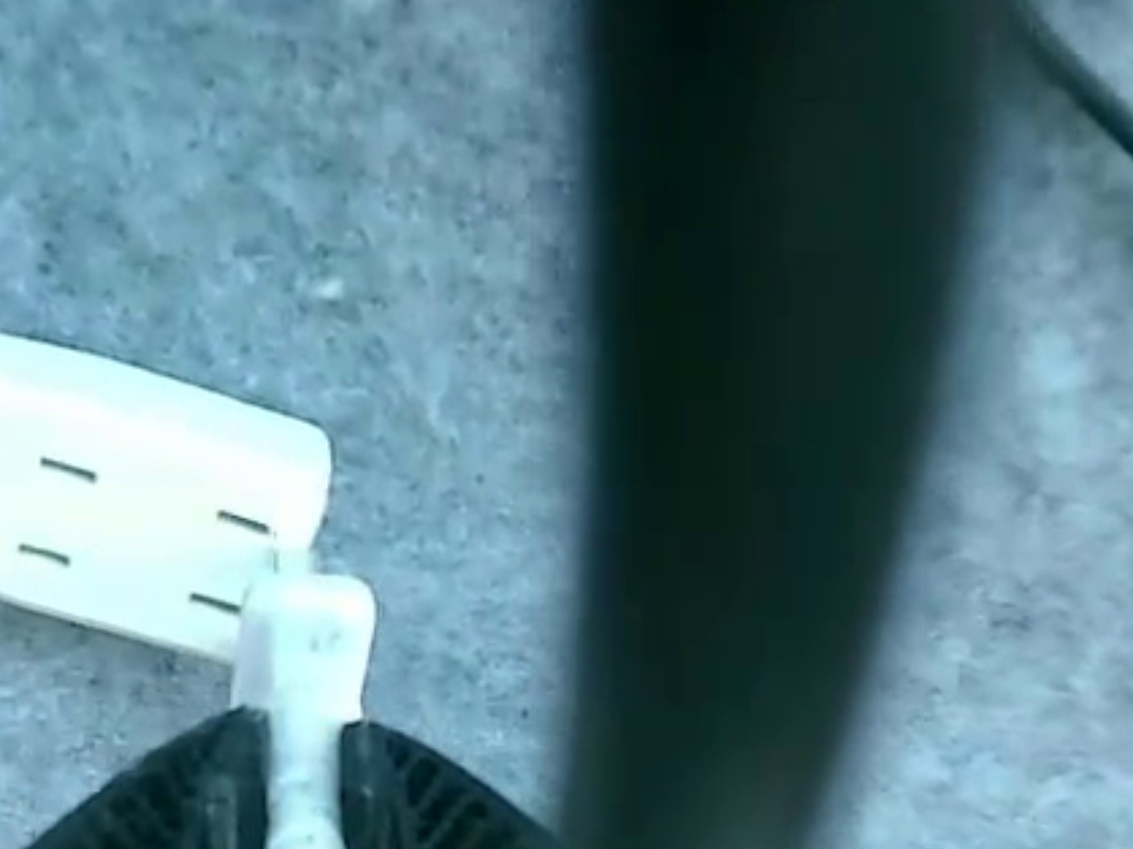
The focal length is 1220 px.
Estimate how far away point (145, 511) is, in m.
0.15
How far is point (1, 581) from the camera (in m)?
0.15
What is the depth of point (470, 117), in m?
0.15
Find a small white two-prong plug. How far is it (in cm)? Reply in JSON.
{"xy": [307, 646], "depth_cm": 13.8}
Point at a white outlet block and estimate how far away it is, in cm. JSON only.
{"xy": [101, 511], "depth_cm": 14.9}
